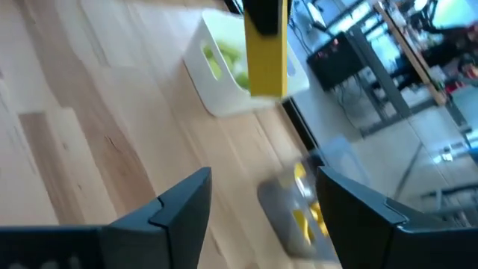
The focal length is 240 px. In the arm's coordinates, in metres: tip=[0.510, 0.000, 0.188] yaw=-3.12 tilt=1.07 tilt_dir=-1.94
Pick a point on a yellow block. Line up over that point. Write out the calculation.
Yellow block: pixel (266, 47)
Where the gripper would land: (143, 240)
Gap right in the image ≈ -0.001 m
Gap up in the image ≈ 0.084 m
Image right, in the arm's axes = (cos(yaw), sin(yaw)) = (cos(-3.12), sin(-3.12)) = (-1.000, -0.022)
Image up, in the arm's axes = (-sin(yaw), cos(yaw)) = (0.022, -1.000)
Move = gap right * image right + gap up * image up = -0.001 * (-1.000, -0.022) + 0.084 * (0.022, -1.000) = (0.003, -0.084) m
Goal = tip + move = (0.510, 0.000) + (0.003, -0.084) = (0.513, -0.084) m
Length of the move = sqrt(0.003^2 + (-0.084)^2) = 0.084 m
Lined up before moving (within 0.02 m)? 0.084 >= 0.02, so no
